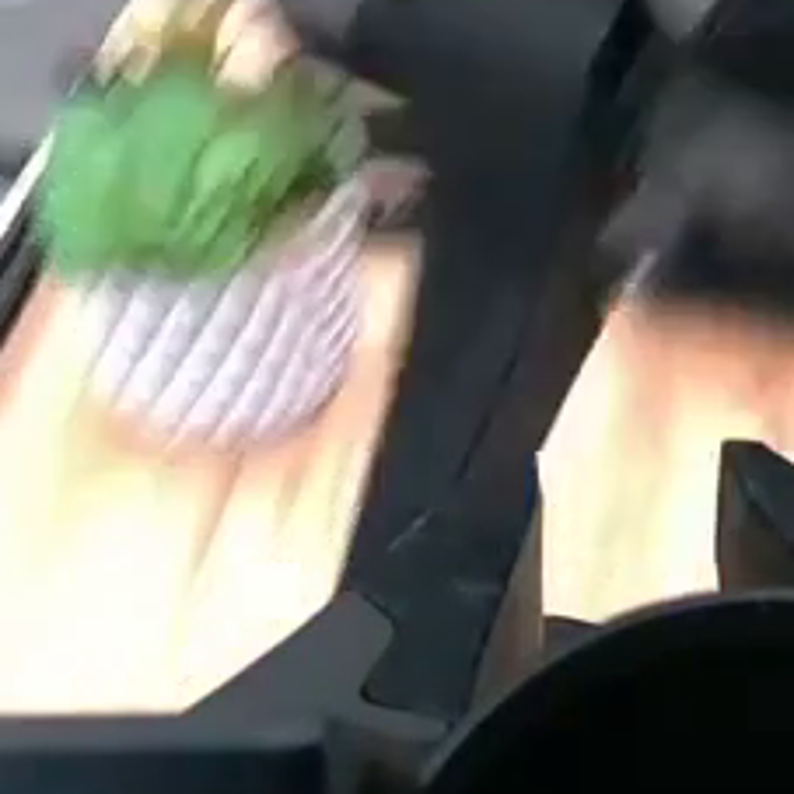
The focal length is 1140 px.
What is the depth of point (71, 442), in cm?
53.4
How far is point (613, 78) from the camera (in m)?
0.119
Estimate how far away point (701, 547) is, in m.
0.534
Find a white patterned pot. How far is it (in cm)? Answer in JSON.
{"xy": [225, 351], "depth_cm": 47.4}
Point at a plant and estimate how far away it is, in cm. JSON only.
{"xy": [194, 155], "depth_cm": 44.4}
